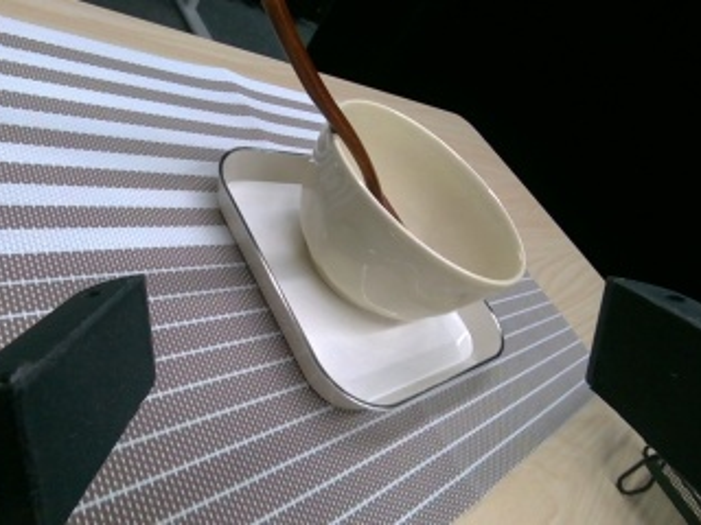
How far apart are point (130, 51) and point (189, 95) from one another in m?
0.042

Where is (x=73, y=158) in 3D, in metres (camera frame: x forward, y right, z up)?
(0.203, -0.122, 0.046)

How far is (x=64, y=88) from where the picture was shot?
22.6cm

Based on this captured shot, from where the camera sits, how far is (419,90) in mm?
1661

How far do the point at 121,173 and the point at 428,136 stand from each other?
167 mm

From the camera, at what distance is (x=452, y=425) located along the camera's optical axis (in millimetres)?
240

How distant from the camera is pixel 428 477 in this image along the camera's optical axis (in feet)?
0.688

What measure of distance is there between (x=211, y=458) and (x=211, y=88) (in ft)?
0.777

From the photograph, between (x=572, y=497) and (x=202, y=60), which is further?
(x=202, y=60)

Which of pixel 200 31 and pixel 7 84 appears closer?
pixel 7 84

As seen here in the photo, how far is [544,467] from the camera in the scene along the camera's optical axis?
26.5 cm

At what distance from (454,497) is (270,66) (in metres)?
0.334

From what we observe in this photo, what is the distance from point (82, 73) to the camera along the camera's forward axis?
24.1cm

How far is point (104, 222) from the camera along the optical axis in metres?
0.191

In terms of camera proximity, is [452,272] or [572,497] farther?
[572,497]

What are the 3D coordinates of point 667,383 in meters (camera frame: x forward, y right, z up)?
(0.081, 0.053, -0.020)

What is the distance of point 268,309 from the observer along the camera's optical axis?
215mm

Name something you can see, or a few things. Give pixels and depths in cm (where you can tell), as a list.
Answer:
- wooden spoon (325, 103): 19.3 cm
- white tray (369, 362): 22.9 cm
- cream bowl (412, 219)
